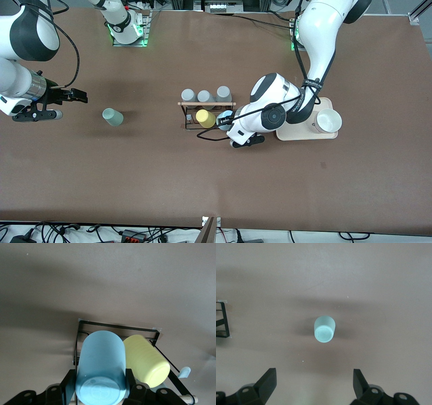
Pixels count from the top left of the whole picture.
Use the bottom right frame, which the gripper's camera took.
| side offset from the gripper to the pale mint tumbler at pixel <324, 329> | right 1.3 cm |
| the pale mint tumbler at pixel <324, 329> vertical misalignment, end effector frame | up 2.1 cm |
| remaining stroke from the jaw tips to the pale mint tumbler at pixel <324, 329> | 22.2 cm |
